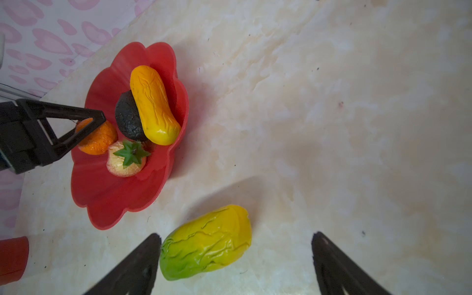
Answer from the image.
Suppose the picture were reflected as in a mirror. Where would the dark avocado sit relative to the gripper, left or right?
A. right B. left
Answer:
A. right
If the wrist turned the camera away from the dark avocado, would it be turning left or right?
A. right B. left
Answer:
A. right
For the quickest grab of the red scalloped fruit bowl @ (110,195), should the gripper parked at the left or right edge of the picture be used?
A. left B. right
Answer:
A. left
